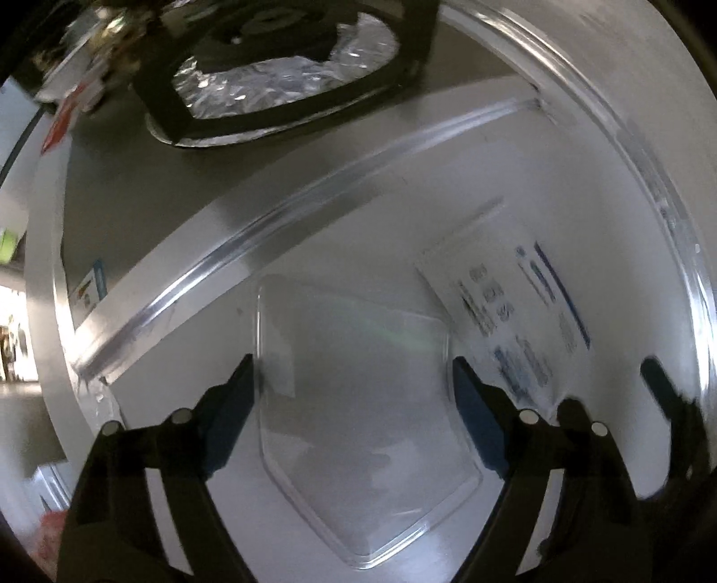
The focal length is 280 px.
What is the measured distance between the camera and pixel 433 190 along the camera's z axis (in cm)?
12.5

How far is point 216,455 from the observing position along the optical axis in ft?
0.216

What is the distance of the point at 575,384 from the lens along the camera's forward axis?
0.108 meters

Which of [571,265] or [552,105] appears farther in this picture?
[552,105]

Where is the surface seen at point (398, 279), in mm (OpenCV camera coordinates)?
(19, -6, 118)

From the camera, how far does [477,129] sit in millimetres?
130

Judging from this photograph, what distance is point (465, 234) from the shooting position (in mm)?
122

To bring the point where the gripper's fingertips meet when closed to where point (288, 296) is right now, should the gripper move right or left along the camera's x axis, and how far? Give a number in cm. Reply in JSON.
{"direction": "left", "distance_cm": 2.8}

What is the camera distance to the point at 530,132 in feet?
0.438

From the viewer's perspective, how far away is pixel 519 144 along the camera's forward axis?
13.1cm

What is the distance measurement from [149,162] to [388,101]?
0.484 feet

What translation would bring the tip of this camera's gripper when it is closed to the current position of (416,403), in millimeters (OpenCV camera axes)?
(27, 13, -19)

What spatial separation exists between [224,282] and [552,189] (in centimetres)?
18.8

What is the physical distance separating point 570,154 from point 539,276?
10.8 centimetres

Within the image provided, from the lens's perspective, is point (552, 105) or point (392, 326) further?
point (552, 105)

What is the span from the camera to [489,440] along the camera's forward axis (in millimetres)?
71

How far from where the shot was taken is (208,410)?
0.242ft

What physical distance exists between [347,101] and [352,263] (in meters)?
0.090

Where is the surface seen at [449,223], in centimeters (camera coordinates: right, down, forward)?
(4.5, -3.3, 12.2)

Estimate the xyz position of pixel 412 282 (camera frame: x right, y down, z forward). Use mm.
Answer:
(25, -4, 118)

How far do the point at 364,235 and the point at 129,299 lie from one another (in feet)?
0.416

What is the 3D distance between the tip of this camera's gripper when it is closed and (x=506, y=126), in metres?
0.171

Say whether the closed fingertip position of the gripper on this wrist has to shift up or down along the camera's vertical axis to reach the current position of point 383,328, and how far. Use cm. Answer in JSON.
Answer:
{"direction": "up", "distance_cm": 1.9}

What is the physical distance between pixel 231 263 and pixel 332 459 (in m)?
0.100

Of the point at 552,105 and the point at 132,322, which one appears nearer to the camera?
the point at 132,322
